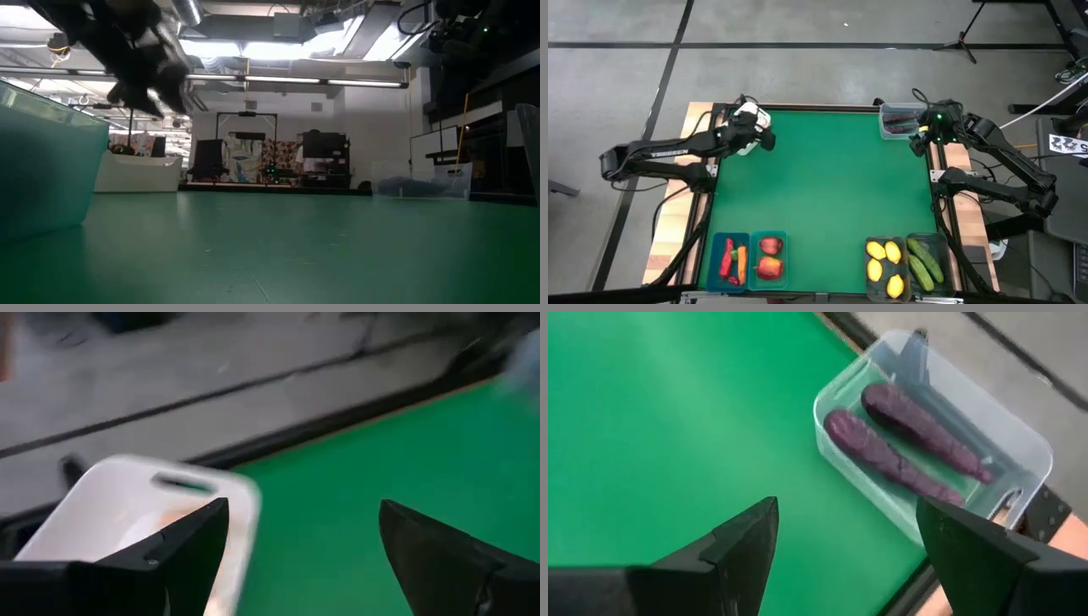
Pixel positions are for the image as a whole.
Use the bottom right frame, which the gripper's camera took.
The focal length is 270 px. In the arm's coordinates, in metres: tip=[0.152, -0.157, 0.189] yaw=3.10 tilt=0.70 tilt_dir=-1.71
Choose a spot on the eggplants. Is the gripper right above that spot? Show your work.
Eggplants: at (886, 456)
Going straight down, the gripper lands at: (812, 540)
Error right in the image ≈ 0.072 m
Error up in the image ≈ 0.080 m
Image right, in the arm's axes = (cos(yaw), sin(yaw)) = (cos(3.10), sin(3.10)) = (-0.999, 0.042)
Image up, in the arm's axes = (-sin(yaw), cos(yaw)) = (-0.042, -0.999)
Move = error right · image right + error up · image up = 0.072 · (-0.999, 0.042) + 0.080 · (-0.042, -0.999) = (-0.075, -0.077) m
Target = tip + move = (0.152, -0.157) + (-0.075, -0.077) = (0.077, -0.234) m
Length of the move = √((-0.075)² + (-0.077)²) = 0.107 m
Lined up (within 0.02 m)? 0.107 ≥ 0.02, so no
